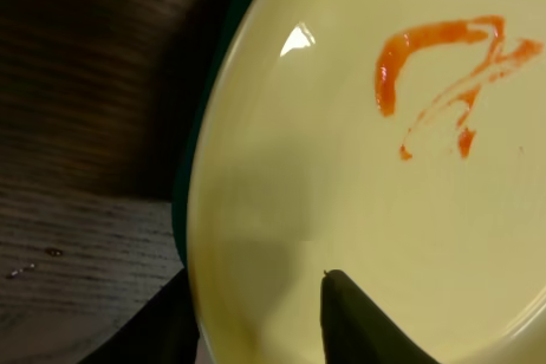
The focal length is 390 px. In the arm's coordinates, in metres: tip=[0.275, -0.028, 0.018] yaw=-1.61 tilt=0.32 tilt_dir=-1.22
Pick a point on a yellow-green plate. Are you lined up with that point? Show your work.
Yellow-green plate: pixel (486, 240)
Going straight down, the gripper lands at: (250, 269)
Error right in the picture ≈ 0.087 m
Error up in the picture ≈ -0.010 m (measured parallel to the ground, though from here the point appears above the landing spot)
Picture right, in the arm's axes = (cos(yaw), sin(yaw)) = (cos(-1.61), sin(-1.61)) = (-0.039, -0.999)
Picture up, in the arm's axes = (-sin(yaw), cos(yaw)) = (0.999, -0.039)
Move = error right * picture right + error up * picture up = 0.087 * (-0.039, -0.999) + (-0.010) * (0.999, -0.039) = (-0.013, -0.087) m
Target = tip + move = (0.275, -0.028) + (-0.013, -0.087) = (0.262, -0.115) m
Distance to move = sqrt((-0.013)^2 + (-0.087)^2) = 0.088 m
Lined up (within 0.02 m)? 0.088 >= 0.02, so no
